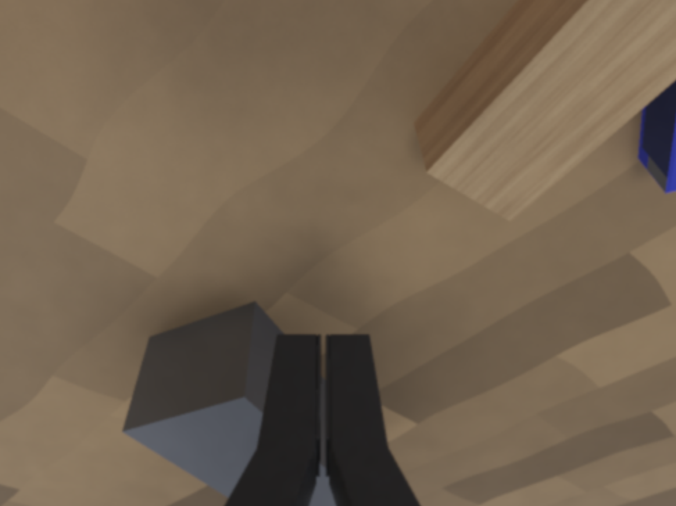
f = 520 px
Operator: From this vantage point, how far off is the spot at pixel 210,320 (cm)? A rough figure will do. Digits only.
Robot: 23
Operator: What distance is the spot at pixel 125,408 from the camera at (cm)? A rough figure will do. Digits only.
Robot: 29
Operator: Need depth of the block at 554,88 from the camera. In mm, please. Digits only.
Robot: 132
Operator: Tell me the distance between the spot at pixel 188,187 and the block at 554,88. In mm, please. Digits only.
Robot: 122
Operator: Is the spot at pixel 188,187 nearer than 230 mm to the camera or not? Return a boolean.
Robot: True
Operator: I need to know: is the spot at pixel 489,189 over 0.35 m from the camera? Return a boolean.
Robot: False
